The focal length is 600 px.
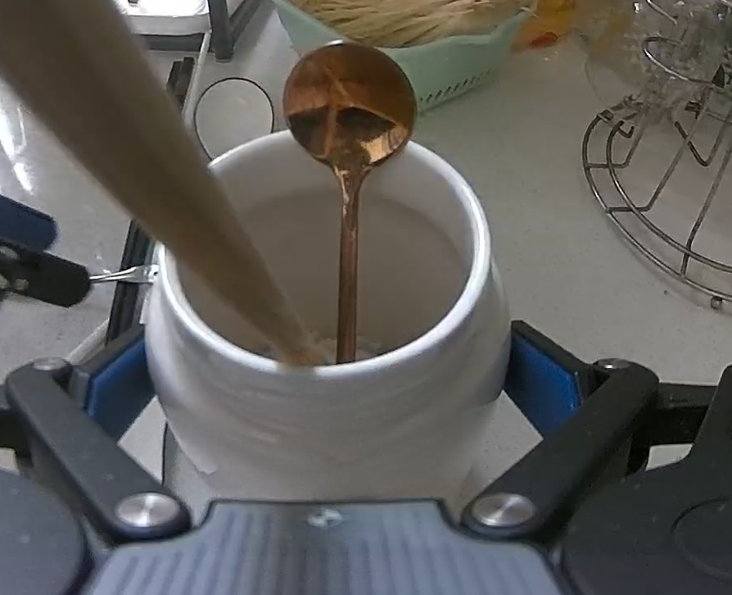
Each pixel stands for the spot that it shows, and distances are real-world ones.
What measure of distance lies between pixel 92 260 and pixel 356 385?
0.749 ft

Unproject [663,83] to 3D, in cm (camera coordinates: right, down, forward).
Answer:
(17.4, -11.6, 30.4)

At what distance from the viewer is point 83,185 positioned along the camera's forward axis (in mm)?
312

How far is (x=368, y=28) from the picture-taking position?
32.2 cm

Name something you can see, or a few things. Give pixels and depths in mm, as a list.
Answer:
- white coffee jar (318, 421): 101 mm
- copper spoon (349, 110): 125 mm

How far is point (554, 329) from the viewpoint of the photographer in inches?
10.31

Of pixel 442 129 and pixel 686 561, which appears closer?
pixel 686 561

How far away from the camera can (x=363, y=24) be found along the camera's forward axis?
12.74 inches

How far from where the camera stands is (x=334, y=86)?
0.401 feet

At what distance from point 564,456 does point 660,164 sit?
12.20 inches

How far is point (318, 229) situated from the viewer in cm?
14.5

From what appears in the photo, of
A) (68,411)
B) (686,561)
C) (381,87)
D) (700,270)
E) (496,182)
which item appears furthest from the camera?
(496,182)

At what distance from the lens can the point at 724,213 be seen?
302 millimetres

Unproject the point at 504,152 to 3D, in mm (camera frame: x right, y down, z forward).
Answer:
(80, -81, 333)

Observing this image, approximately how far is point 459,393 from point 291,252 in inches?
2.32

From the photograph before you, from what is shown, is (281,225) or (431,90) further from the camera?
(431,90)

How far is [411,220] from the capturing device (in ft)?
0.454

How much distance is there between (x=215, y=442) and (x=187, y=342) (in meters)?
0.021
